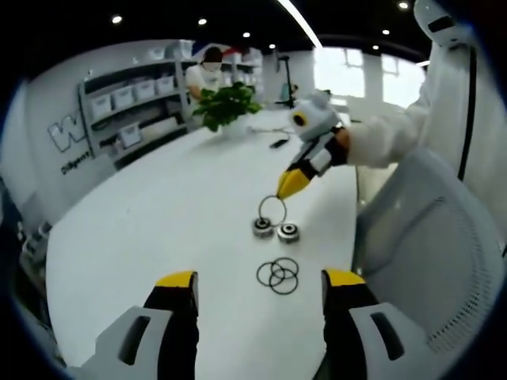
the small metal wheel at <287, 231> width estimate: 4 centimeters
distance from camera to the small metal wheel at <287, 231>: 28 centimeters
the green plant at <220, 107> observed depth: 72 centimeters
